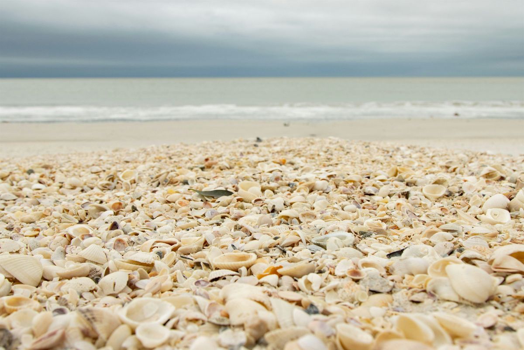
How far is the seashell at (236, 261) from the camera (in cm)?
44.2
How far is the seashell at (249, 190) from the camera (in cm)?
69.8
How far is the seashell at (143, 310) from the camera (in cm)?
35.8
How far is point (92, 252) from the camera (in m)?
0.466
